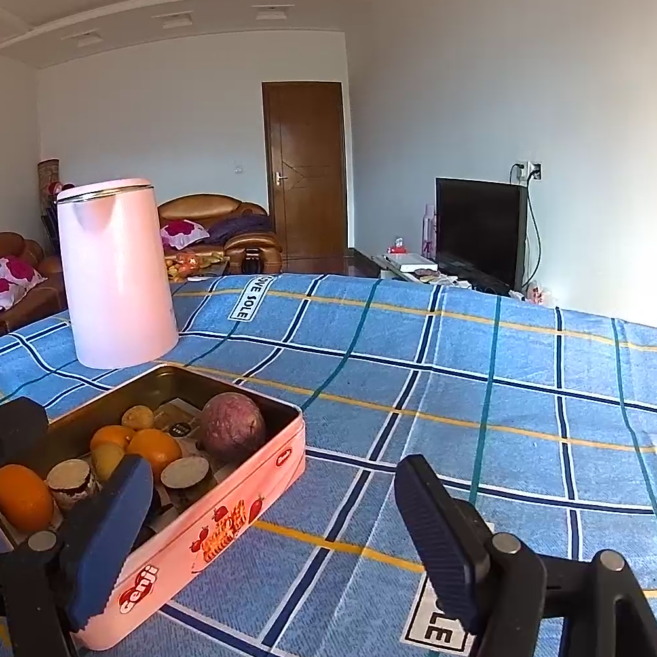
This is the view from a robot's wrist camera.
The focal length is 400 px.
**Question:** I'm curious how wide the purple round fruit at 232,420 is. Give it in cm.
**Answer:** 4 cm wide.

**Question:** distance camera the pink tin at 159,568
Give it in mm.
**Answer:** Estimated at 175 mm.

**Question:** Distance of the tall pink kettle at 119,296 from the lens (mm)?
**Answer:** The camera is 432 mm from the tall pink kettle at 119,296.

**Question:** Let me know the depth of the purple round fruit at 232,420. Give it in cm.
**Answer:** The camera is 27 cm from the purple round fruit at 232,420.

